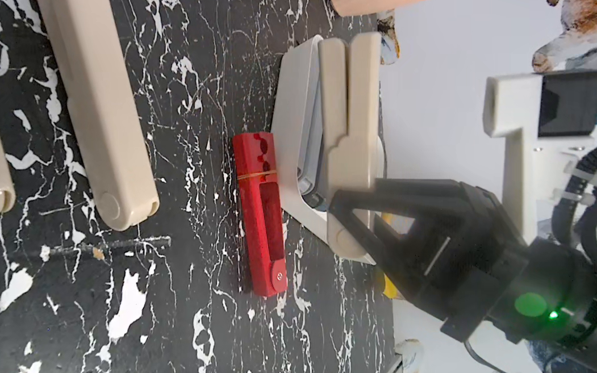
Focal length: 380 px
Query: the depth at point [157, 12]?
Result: Estimated at 10.7 in.
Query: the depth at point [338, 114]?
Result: Estimated at 10.2 in.
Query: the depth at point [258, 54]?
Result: Estimated at 15.7 in.
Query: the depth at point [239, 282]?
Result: Estimated at 13.4 in.
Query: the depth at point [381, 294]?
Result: Estimated at 28.6 in.
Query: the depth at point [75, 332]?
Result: Estimated at 7.6 in.
